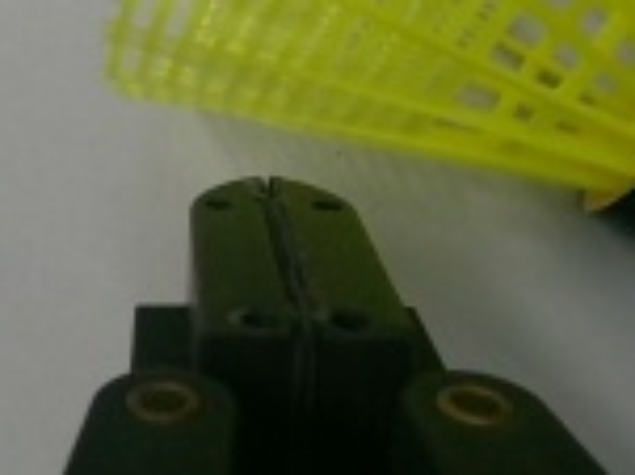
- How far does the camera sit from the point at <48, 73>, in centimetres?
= 13.7
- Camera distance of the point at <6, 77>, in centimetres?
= 13.8
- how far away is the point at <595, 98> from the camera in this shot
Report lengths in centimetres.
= 11.0
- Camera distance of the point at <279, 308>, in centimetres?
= 7.7
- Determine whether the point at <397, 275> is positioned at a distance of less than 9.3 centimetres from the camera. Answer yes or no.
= No
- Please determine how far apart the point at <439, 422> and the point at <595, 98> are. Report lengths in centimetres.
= 5.5
